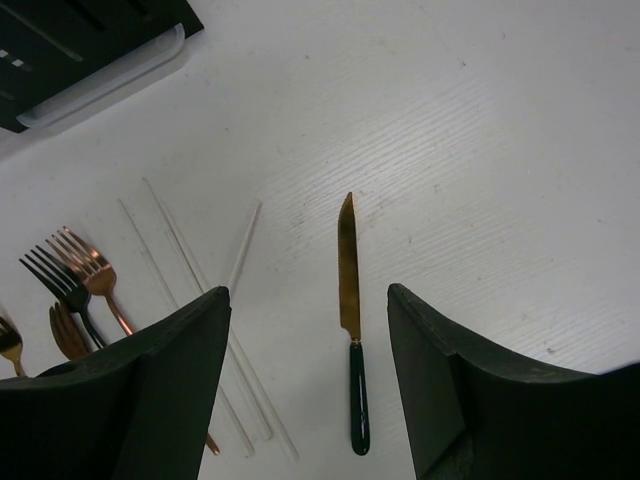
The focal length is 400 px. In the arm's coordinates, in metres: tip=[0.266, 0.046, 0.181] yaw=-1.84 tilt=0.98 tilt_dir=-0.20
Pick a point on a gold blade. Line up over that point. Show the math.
Gold blade: pixel (347, 249)
Spot straight below the gripper: (339, 289)
Offset right in the image ~ 0.007 m
Offset up in the image ~ 0.031 m
Image right, in the arm's axes = (cos(yaw), sin(yaw)) = (cos(-1.84), sin(-1.84)) = (-0.266, -0.964)
Image up, in the arm's axes = (-sin(yaw), cos(yaw)) = (0.964, -0.266)
Move = offset right * image right + offset up * image up = 0.007 * (-0.266, -0.964) + 0.031 * (0.964, -0.266) = (0.028, -0.015) m
Goal = tip + move = (0.266, 0.046) + (0.028, -0.015) = (0.294, 0.031) m
Distance to move = sqrt(0.028**2 + (-0.015)**2) = 0.032 m
Lined up already (within 0.02 m)? 0.032 >= 0.02, so no
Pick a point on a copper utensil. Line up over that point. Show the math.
Copper utensil: pixel (81, 257)
Spot straight below the gripper: (339, 289)
Offset right in the image ~ -0.212 m
Offset up in the image ~ 0.029 m
Image right, in the arm's axes = (cos(yaw), sin(yaw)) = (cos(-1.84), sin(-1.84)) = (-0.266, -0.964)
Image up, in the arm's axes = (-sin(yaw), cos(yaw)) = (0.964, -0.266)
Move = offset right * image right + offset up * image up = -0.212 * (-0.266, -0.964) + 0.029 * (0.964, -0.266) = (0.084, 0.197) m
Goal = tip + move = (0.266, 0.046) + (0.084, 0.197) = (0.350, 0.243) m
Distance to move = sqrt(0.084**2 + 0.197**2) = 0.214 m
Lined up already (within 0.02 m)? 0.214 >= 0.02, so no
